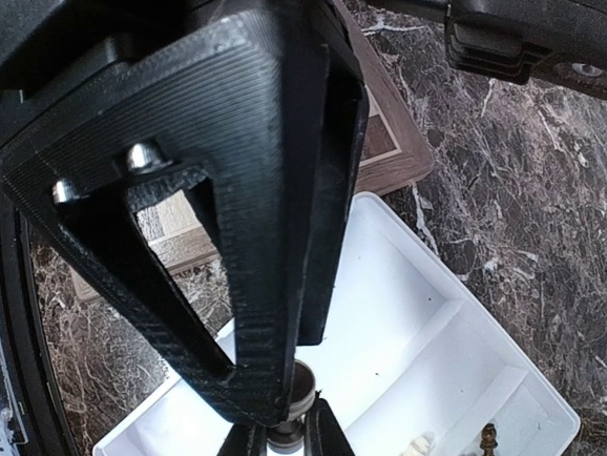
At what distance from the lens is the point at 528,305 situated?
260 mm

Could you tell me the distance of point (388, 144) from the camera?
0.25 meters

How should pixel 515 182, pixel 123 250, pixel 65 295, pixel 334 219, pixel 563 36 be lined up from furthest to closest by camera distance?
pixel 515 182 > pixel 65 295 > pixel 334 219 > pixel 123 250 > pixel 563 36

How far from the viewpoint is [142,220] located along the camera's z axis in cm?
23.9

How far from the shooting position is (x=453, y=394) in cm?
24.3

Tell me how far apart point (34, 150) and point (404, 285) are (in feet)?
0.81

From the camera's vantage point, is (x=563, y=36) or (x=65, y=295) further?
(x=65, y=295)

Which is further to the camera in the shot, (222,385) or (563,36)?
(222,385)

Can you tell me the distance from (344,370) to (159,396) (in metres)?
0.13

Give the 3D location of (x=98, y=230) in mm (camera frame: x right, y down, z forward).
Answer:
(-41, 0, 64)

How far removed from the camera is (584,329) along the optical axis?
25.7 cm

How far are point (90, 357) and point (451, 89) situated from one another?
385 millimetres

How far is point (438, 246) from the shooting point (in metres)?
0.27

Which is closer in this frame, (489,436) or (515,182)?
(489,436)

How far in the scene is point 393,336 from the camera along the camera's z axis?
25.0 centimetres

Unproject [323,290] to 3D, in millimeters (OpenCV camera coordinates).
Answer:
(6, 18, 103)

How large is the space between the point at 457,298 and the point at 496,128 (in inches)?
6.43

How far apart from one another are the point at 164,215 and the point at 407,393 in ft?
0.72

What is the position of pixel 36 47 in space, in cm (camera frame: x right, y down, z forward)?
(-3.8, -2.6, 3.7)

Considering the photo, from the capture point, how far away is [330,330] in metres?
0.25

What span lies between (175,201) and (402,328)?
0.615 ft

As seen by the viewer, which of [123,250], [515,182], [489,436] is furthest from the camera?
[515,182]

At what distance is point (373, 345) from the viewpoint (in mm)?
249
